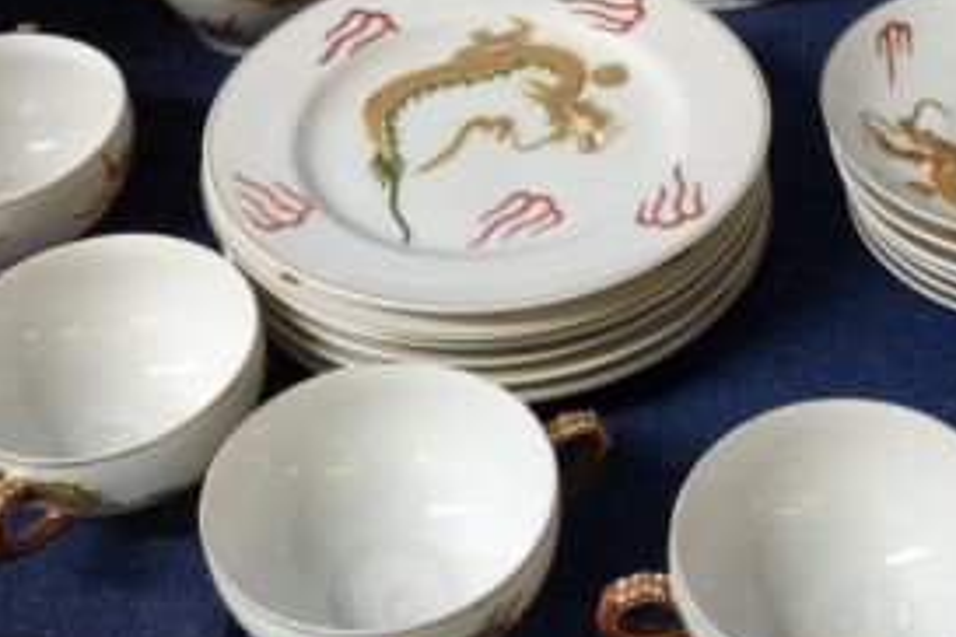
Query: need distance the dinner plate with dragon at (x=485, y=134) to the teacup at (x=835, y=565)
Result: 20.3 cm
